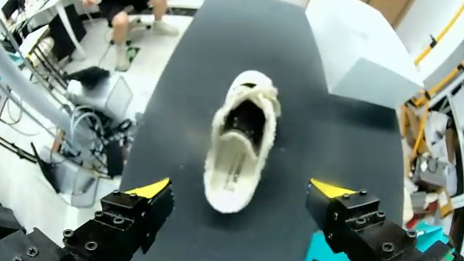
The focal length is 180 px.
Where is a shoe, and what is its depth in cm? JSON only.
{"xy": [245, 121], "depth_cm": 27.9}
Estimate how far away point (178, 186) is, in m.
0.285
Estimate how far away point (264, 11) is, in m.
0.538
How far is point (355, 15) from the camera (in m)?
0.520
